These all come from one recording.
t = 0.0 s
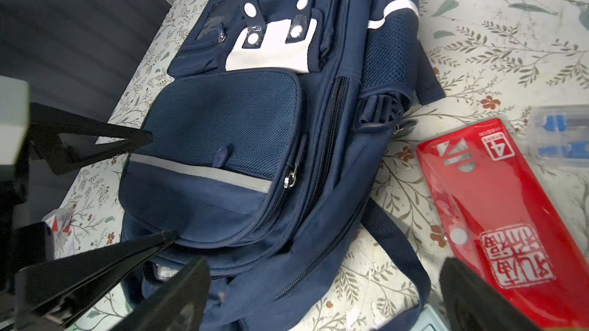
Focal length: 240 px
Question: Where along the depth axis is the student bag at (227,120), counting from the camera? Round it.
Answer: It's about 24 centimetres away.

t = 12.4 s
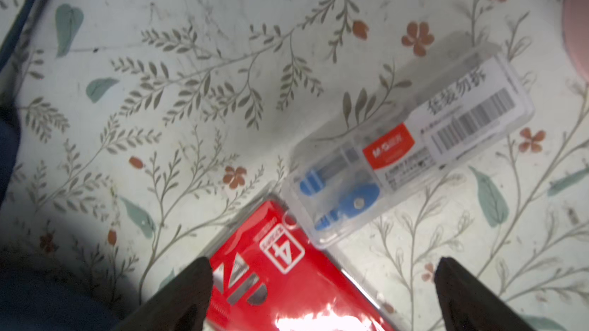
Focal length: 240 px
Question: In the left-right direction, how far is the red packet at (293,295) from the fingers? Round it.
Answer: Maybe 2 centimetres to the left.

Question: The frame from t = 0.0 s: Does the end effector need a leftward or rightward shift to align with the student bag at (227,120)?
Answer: Left, I think.

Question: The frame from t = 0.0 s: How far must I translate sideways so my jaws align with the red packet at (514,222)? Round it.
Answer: Roughly 15 centimetres to the right for the red packet at (514,222).

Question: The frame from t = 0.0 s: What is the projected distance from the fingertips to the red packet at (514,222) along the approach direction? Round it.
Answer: Around 7 centimetres forward.

